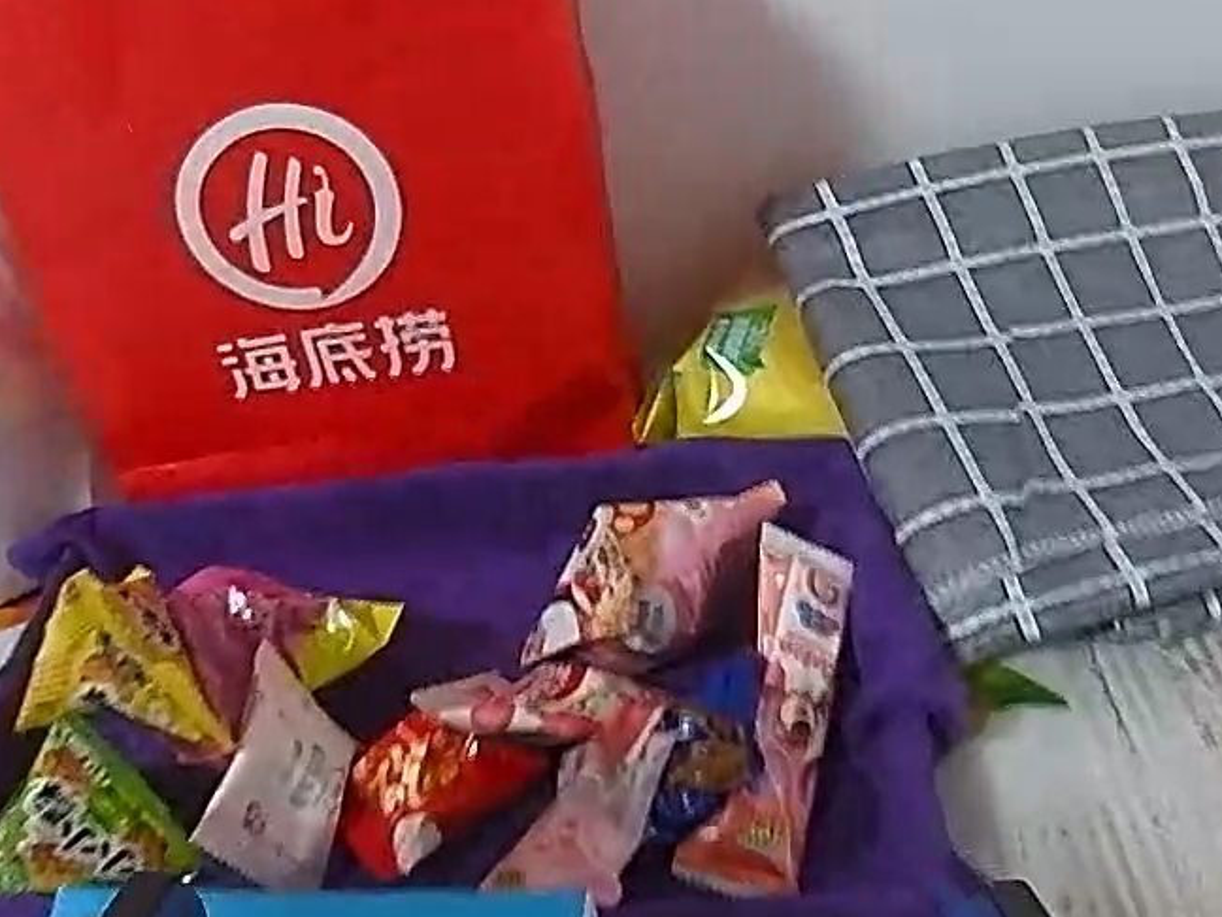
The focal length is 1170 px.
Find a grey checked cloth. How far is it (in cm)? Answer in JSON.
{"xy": [1211, 361], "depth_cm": 43.0}
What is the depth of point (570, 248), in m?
0.41
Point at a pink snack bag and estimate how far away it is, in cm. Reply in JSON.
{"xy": [749, 848], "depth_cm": 33.5}
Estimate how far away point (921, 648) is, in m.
0.36
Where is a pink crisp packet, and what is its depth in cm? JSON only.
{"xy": [645, 574], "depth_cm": 37.9}
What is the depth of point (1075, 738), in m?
0.36
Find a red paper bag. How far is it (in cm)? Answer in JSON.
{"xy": [278, 123], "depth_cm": 37.3}
